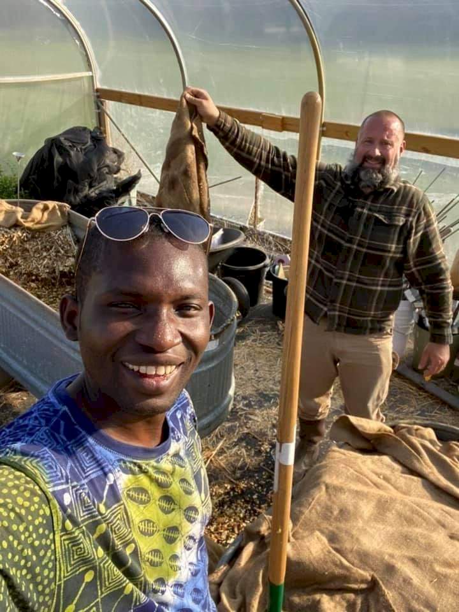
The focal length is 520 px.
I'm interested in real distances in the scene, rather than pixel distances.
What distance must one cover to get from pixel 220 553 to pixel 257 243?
550 cm

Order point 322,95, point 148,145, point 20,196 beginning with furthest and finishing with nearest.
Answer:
point 148,145 > point 20,196 > point 322,95

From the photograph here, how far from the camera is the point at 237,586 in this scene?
2.03 meters

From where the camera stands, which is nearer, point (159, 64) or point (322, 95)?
point (322, 95)

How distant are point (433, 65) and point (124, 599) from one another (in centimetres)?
545

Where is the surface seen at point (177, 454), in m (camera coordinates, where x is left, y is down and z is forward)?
(0.13, 0.36, 1.25)

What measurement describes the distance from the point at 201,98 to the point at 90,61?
7.16 meters

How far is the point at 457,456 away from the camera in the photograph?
8.25ft

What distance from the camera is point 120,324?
1.01 metres

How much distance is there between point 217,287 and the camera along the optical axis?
3.42 meters

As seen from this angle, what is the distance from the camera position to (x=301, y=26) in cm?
601

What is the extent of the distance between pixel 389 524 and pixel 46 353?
6.81 ft

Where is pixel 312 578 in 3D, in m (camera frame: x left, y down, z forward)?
(-0.33, 1.07, 2.02)

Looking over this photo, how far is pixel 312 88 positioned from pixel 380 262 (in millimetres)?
4176

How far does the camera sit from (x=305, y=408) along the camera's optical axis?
3430 mm

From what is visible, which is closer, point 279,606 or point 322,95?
point 279,606

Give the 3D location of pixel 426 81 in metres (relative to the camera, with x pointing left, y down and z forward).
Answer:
(-1.97, -2.25, 5.16)

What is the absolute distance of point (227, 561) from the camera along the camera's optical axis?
7.13 ft

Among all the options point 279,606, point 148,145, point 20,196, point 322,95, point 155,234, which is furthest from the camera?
point 148,145

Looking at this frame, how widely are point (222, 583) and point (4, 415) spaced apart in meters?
2.54

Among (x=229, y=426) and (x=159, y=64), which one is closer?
(x=229, y=426)

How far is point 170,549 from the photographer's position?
3.83 ft

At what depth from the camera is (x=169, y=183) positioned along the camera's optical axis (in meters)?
2.54
